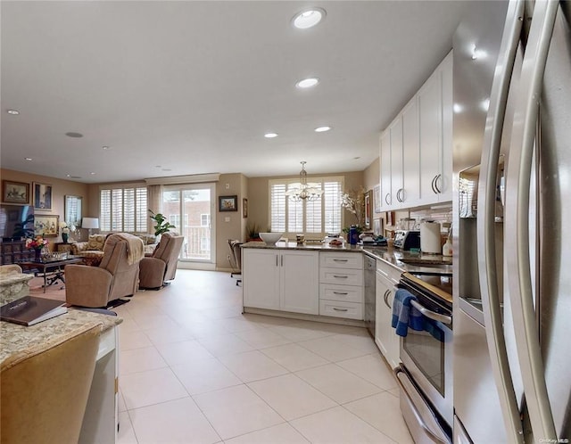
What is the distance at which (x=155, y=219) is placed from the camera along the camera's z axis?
270 inches

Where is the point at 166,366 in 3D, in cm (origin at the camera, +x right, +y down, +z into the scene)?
(-100, 122, 223)

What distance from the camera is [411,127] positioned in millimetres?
2408

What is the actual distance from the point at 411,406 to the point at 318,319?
189cm

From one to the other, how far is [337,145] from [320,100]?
1691mm

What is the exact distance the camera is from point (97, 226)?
788 cm

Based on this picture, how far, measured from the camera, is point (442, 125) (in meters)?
1.84

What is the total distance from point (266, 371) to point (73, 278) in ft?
10.2

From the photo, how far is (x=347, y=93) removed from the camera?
248cm

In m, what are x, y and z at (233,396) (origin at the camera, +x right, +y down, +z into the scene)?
(-0.36, 1.22, 1.85)

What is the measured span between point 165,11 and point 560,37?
178 centimetres

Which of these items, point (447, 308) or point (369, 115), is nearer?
point (447, 308)

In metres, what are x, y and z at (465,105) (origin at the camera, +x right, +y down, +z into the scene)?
(0.59, -0.38, 0.87)

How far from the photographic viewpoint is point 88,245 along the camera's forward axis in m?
6.46

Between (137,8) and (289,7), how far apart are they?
2.76ft

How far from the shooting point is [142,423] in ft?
5.22

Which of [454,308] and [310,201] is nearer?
[454,308]

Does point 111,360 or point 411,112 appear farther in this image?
point 411,112

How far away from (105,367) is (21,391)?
2.42ft

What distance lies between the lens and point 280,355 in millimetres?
2441

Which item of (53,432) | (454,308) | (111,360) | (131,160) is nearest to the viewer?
(53,432)

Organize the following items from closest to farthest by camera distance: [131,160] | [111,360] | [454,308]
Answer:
1. [454,308]
2. [111,360]
3. [131,160]

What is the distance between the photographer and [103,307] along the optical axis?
363cm
